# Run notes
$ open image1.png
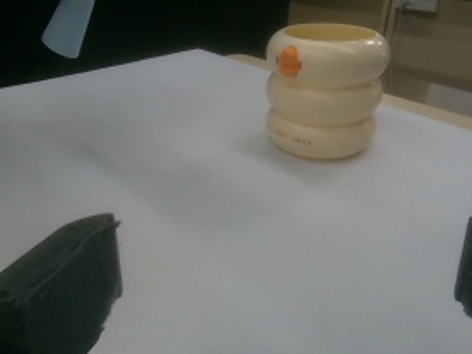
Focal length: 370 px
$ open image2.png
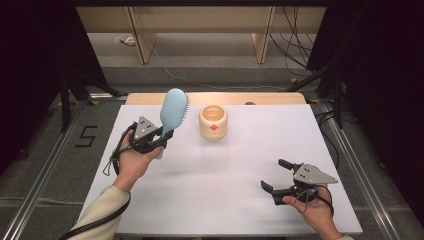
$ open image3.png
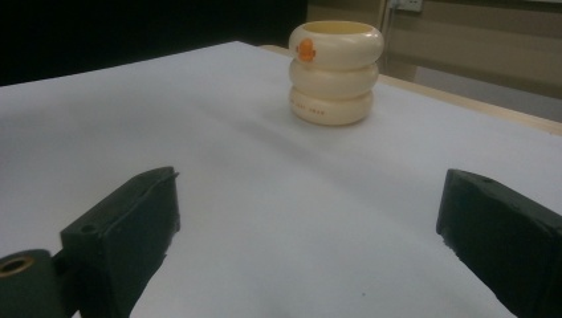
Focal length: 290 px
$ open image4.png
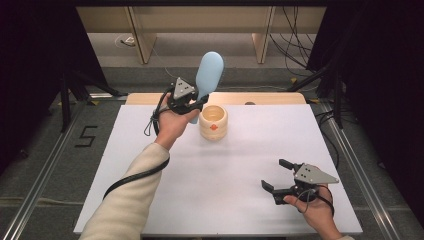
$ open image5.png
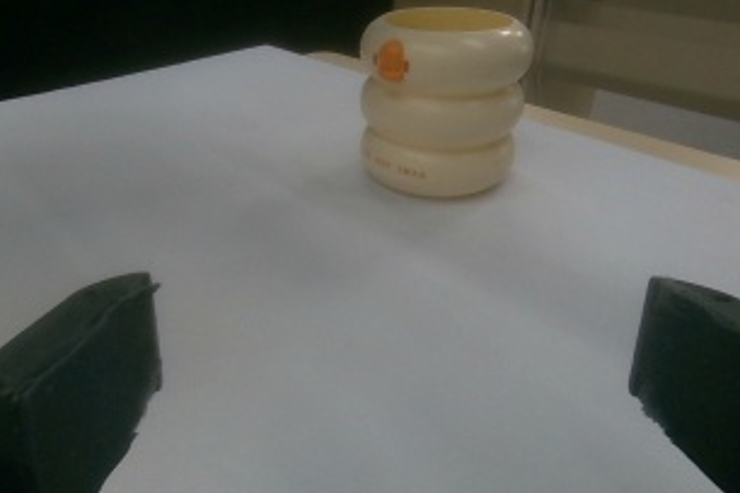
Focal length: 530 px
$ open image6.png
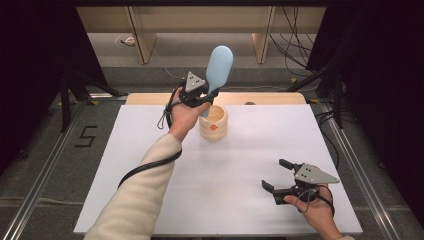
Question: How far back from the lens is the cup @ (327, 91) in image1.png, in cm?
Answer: I'd estimate 29.4 cm.

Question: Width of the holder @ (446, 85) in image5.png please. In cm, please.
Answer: About 9.7 cm across.

